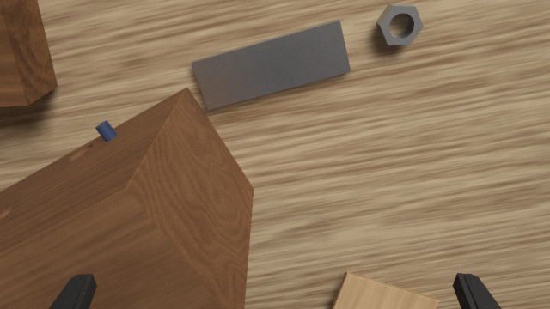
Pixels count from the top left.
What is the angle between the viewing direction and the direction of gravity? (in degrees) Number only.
25
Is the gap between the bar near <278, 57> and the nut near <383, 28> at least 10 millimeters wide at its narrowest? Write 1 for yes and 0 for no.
1
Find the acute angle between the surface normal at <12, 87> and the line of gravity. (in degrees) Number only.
0
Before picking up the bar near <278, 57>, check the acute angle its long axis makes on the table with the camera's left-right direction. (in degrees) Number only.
16
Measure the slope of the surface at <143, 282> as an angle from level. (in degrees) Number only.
0
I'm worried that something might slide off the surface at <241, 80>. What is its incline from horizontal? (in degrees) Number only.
0
